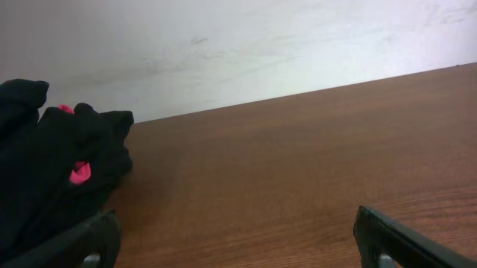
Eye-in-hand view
How far must the end effector move forward until its tips are level with the black fabric at pixel (47, 204)? Round it. Don't use digits. Eleven centimetres.
Is the cloth at pixel (80, 175) less than 20 centimetres from the gripper's fingertips? Reply YES or NO. NO.
I'm aiming for the black fabric at pixel (47, 204): left or right from here? Left.
